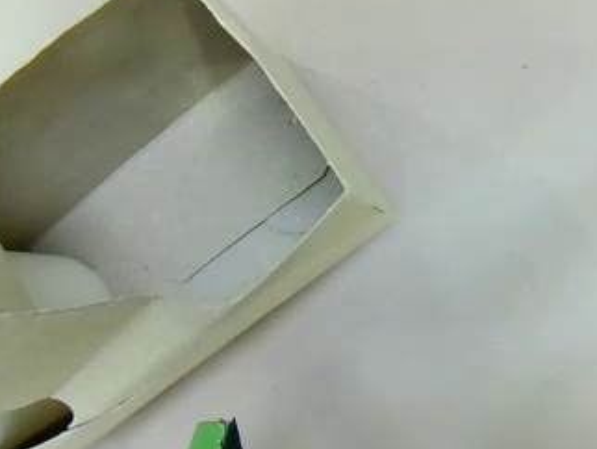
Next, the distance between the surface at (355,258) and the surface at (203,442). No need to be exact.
5 inches
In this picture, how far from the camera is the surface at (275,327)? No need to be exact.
10 inches
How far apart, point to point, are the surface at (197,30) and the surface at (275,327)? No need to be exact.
4 inches
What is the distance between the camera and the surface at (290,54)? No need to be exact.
10 inches
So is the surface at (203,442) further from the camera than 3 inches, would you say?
yes
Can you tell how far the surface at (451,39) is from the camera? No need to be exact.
10 inches
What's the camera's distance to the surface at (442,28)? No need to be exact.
10 inches
